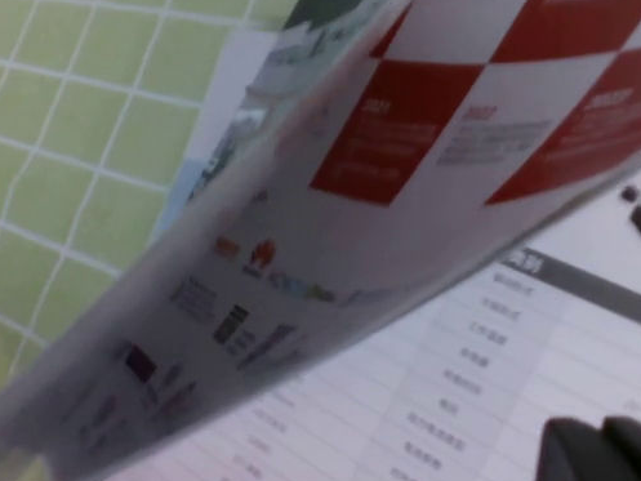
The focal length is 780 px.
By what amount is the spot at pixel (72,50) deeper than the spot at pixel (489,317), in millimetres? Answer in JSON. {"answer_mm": 118}
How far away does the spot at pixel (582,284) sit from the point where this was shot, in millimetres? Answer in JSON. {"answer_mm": 236}
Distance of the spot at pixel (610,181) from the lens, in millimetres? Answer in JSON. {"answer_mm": 241}
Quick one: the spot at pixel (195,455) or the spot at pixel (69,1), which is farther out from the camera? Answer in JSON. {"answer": "spot at pixel (69,1)"}
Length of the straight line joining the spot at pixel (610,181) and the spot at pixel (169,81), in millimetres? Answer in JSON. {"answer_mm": 184}
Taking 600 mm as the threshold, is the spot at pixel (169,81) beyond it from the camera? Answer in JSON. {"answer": false}
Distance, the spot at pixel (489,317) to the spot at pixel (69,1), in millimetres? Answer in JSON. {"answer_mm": 253}
